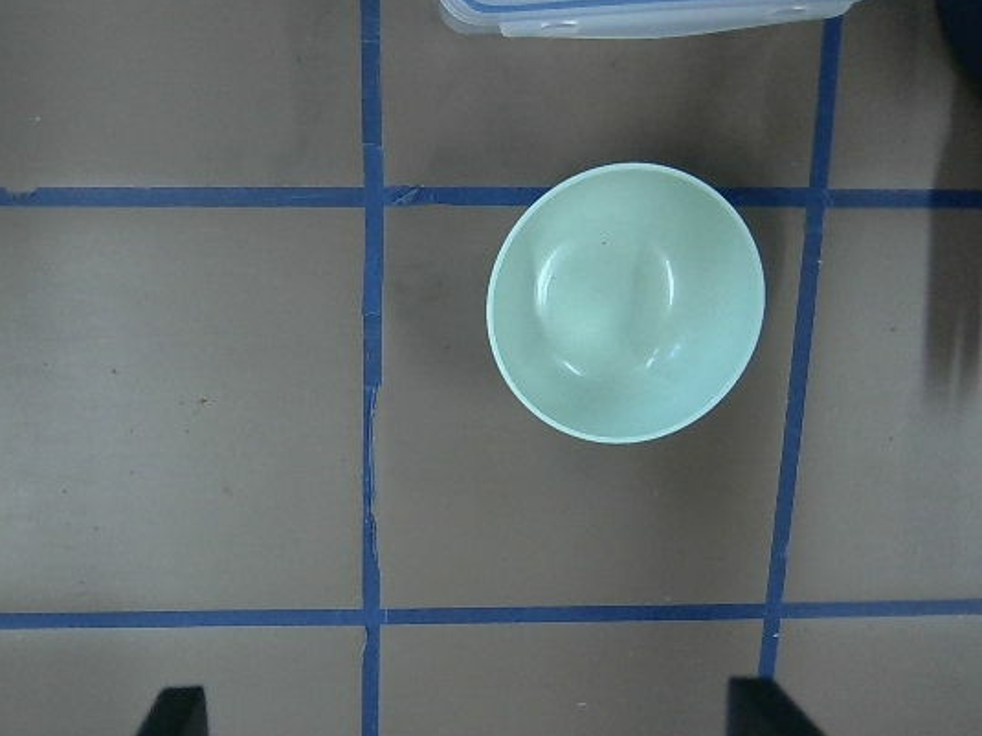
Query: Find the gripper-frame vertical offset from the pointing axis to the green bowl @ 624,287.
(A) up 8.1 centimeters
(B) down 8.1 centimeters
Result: (A)
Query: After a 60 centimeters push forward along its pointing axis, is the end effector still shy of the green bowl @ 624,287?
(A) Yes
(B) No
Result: (B)
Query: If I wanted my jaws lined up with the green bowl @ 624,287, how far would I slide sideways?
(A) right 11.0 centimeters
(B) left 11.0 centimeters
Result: (A)
